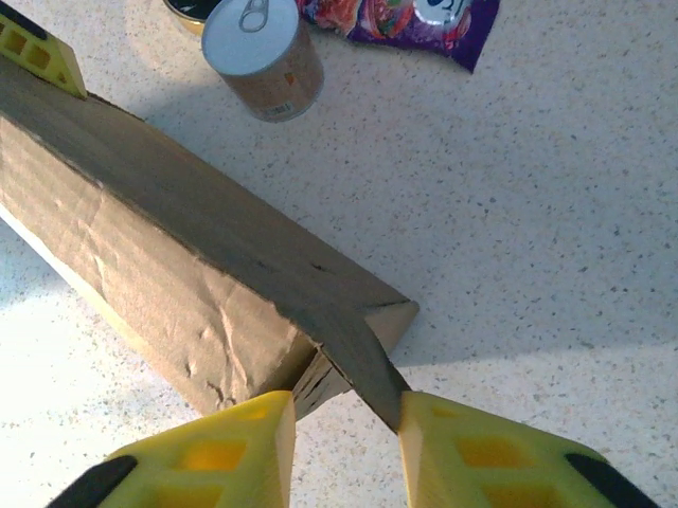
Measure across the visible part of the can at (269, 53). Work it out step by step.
Actual span ≈ 7.0 cm
Opposite edges: (219, 75), (309, 37)
Apparent span = sqrt((309 - 219)^2 + (75 - 37)^2) = 98 px
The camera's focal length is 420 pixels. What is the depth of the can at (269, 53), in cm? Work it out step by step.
Distance from the camera = focal length * actual span / apparent span = 420 * 7.0 / 98 = 30.0 cm
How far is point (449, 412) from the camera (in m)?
0.078
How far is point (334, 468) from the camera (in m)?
0.266
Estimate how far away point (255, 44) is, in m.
0.289
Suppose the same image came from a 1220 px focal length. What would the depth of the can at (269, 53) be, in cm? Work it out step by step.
Distance from the camera = focal length * actual span / apparent span = 1220 * 7.0 / 98 = 87.1 cm
